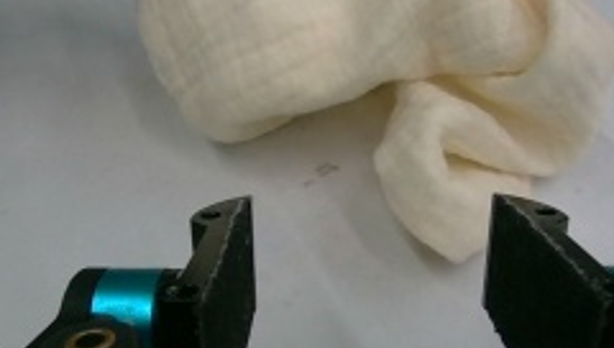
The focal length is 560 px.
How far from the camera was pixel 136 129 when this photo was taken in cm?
24.9

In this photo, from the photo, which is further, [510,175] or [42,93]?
[42,93]

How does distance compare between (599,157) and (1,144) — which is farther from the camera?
(1,144)

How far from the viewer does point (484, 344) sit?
162 mm

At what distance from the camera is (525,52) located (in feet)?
0.60

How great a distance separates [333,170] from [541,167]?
7.6 centimetres

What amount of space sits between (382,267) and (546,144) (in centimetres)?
7.3

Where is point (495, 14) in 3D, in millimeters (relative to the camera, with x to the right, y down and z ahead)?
(59, -50, 177)

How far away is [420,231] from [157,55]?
0.377 feet

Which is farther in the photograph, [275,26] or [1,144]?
[1,144]

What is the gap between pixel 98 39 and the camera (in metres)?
0.30

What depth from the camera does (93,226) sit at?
21.2 centimetres

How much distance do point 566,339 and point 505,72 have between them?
0.13m

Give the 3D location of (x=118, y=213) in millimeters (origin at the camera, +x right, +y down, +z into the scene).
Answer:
(-72, 15, 215)

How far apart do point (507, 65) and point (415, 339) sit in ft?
0.31

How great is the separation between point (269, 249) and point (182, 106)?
65 millimetres

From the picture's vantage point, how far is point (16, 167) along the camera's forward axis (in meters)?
0.24

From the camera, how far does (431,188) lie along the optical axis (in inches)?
6.95

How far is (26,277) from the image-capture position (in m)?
0.20

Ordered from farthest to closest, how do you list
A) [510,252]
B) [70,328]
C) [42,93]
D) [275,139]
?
[42,93] > [275,139] > [510,252] > [70,328]

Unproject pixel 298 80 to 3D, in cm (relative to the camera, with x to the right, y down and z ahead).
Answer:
(-0.3, -3.1, 19.2)

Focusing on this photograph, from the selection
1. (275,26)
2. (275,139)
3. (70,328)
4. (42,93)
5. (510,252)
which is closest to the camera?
(70,328)

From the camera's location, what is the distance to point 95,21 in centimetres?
31.6
